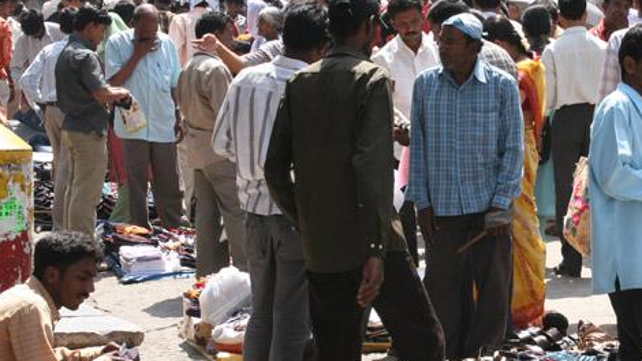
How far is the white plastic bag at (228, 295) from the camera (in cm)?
915.6
